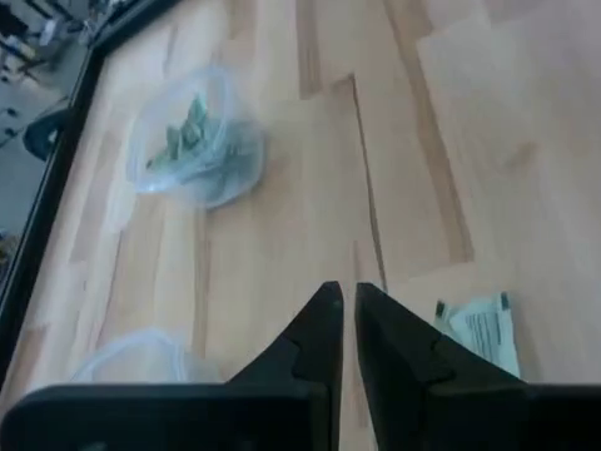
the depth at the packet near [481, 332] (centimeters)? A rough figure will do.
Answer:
about 16 centimeters
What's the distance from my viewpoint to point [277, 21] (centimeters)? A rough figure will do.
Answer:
about 36 centimeters
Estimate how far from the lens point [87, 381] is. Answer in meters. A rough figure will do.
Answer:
about 0.30 meters
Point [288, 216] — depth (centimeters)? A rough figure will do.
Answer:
about 25 centimeters
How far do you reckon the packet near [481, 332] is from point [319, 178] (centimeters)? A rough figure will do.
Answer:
about 13 centimeters
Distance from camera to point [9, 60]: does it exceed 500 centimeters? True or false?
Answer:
false
